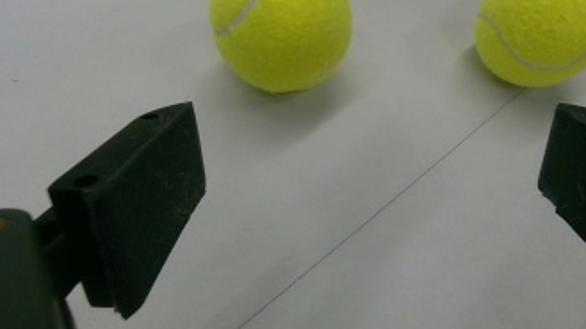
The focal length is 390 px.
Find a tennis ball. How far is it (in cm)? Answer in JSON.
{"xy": [280, 2], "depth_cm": 15.1}
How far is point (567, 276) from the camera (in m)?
0.170
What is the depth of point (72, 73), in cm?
19.2
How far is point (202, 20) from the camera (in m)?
0.222
